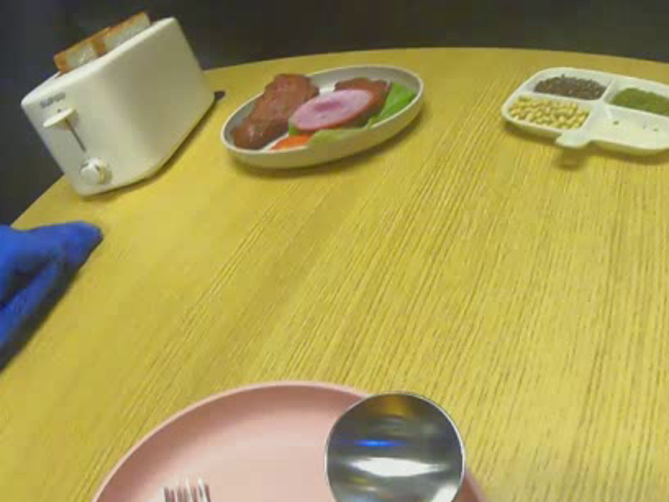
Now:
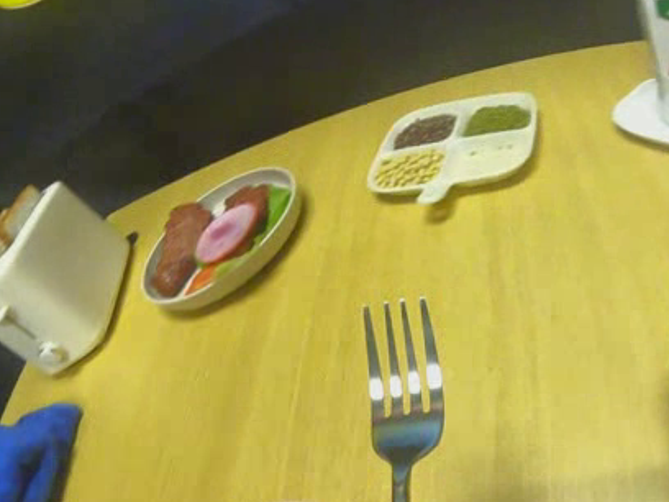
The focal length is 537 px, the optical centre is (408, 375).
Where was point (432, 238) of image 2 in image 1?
[556, 181]
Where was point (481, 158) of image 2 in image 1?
[624, 129]
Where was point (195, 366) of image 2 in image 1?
[253, 224]
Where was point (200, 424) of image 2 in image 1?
[238, 285]
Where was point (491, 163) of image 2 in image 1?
[634, 136]
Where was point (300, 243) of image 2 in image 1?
[410, 141]
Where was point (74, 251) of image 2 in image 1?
[161, 83]
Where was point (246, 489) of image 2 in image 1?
[275, 362]
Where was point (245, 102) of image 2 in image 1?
[395, 3]
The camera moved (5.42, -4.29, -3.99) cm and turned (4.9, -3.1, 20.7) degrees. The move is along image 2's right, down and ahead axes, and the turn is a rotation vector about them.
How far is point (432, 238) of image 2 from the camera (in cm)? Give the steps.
Match in image 1: (556, 181)
Lens distortion: too large to triangulate
Depth by eye ≈ 42.2 cm
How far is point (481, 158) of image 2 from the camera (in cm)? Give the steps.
Match in image 1: (624, 129)
Lens distortion: too large to triangulate
Depth by eye ≈ 44.1 cm
